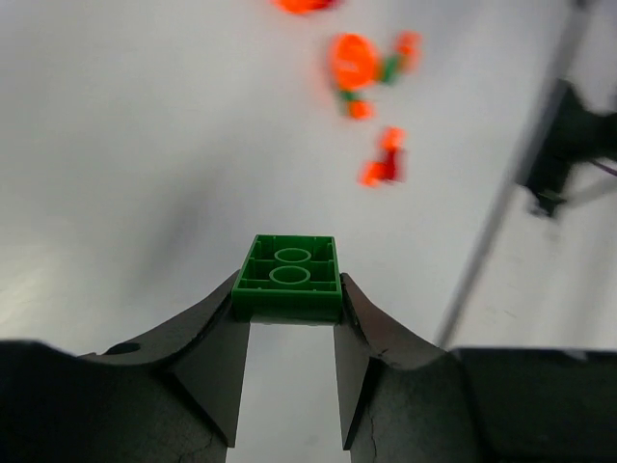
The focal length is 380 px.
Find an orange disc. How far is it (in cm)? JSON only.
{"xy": [354, 63], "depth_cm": 33.4}
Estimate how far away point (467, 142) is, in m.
0.431
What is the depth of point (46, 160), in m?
0.238
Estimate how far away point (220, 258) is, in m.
0.288
